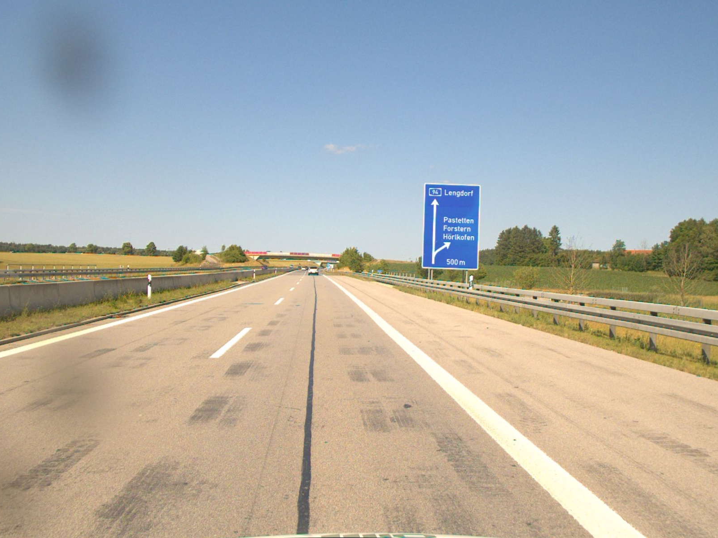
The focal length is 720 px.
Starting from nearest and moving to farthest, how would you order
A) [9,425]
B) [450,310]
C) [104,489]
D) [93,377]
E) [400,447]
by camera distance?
[104,489], [400,447], [9,425], [93,377], [450,310]

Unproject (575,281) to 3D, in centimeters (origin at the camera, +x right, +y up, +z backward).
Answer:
(1856, -101, -6274)

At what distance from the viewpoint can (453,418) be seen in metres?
7.67

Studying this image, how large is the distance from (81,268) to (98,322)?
164ft

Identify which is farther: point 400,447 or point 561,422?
point 561,422

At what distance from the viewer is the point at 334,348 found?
14.1 metres

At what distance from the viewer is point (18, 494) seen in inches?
193

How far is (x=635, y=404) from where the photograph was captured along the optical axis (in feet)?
28.1

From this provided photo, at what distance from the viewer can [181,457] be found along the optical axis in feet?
19.5

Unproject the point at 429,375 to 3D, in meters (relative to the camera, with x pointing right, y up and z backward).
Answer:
(1.03, -1.49, -10.62)

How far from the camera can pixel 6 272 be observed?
4855 centimetres

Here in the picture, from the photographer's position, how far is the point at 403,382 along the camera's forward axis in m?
9.99

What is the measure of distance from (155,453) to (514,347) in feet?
32.2

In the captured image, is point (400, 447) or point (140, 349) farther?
point (140, 349)

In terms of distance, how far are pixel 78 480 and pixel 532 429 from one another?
4182 mm

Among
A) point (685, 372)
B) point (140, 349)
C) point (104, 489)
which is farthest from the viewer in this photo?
point (140, 349)

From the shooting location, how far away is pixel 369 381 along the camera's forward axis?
10032 mm

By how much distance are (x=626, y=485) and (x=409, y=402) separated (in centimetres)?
357

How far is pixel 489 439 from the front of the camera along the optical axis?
669 cm

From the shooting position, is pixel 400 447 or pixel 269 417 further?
pixel 269 417

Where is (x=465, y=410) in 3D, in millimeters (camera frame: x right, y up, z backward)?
(1169, -1493, -8040)

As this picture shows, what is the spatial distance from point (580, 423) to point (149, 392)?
5.08m

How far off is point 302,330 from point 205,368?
7.30 m
